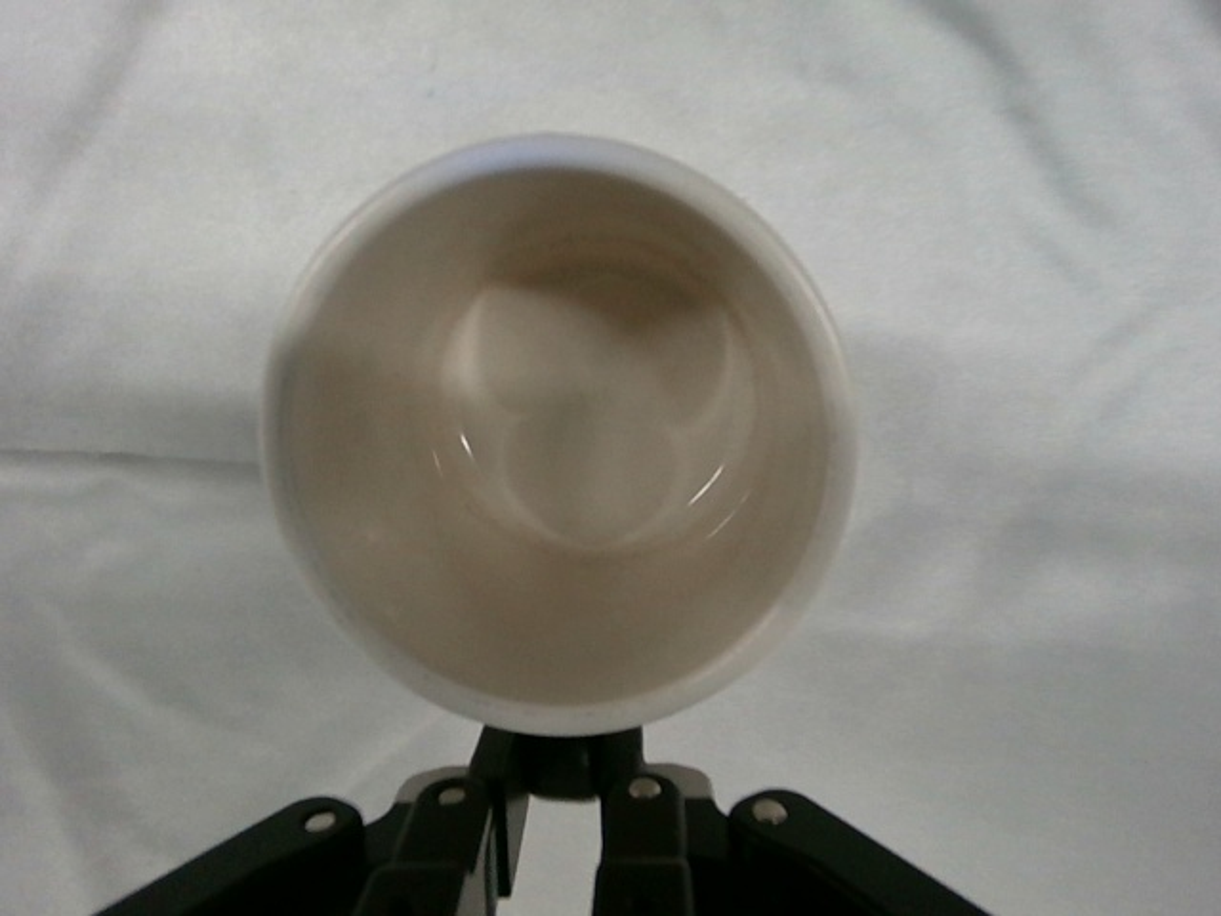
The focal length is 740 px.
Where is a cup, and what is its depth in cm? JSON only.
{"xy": [558, 418], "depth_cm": 19.2}
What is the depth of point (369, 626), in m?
0.122
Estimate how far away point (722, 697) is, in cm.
27.9
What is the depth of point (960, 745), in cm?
27.6
